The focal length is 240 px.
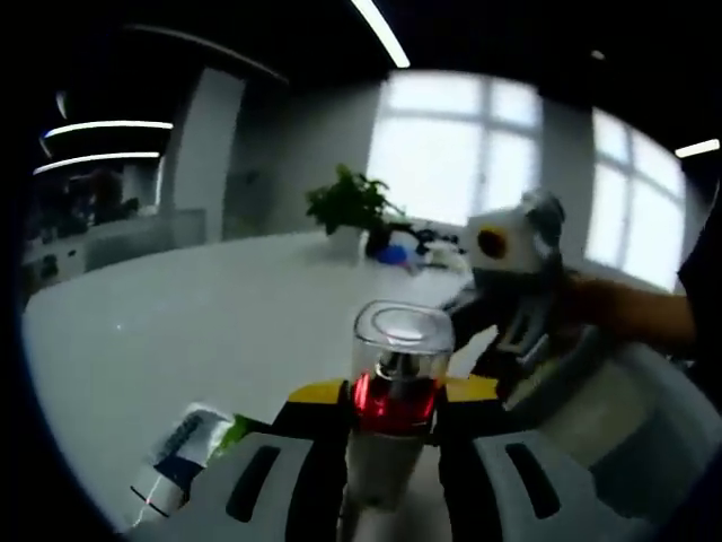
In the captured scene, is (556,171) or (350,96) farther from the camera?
(350,96)

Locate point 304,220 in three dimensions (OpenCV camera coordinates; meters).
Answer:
(-0.900, -0.637, 2.514)

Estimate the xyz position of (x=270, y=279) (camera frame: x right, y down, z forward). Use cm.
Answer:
(-30.5, 0.4, 58.7)

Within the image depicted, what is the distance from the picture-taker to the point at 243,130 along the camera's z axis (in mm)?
2455

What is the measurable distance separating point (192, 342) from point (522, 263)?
42.3 centimetres

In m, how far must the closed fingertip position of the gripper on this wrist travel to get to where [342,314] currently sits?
0.348

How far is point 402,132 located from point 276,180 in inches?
60.71

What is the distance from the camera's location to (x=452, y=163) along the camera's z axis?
2.002 metres

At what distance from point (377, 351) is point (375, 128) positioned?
2.569 m

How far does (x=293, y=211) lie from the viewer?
99.10 inches

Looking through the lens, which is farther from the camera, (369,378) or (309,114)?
(309,114)

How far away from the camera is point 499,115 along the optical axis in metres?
1.757

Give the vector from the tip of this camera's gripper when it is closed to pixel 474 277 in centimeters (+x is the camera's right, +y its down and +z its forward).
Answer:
(8.3, -5.1, 8.0)

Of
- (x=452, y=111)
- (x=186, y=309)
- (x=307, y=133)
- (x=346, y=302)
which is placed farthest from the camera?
(x=307, y=133)

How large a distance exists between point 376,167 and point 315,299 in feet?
6.701

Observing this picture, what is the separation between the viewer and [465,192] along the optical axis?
79.74 inches

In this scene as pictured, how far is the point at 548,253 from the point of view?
0.474ft

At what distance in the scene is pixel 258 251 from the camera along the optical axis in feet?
2.878

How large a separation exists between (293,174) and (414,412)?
284.6 cm

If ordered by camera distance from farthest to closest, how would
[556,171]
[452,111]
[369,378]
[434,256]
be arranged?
[452,111], [556,171], [434,256], [369,378]

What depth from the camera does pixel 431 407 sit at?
8.7 cm

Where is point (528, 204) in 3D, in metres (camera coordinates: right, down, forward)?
(0.109, -0.055, 0.152)

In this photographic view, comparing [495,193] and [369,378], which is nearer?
[369,378]

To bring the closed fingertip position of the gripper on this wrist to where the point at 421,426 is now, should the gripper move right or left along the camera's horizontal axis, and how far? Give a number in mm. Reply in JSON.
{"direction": "right", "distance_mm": 18}

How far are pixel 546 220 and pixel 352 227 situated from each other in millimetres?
834

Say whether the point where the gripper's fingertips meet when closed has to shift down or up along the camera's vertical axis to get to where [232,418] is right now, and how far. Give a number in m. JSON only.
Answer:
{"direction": "down", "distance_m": 0.092}

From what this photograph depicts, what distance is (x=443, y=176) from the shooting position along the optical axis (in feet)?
6.729
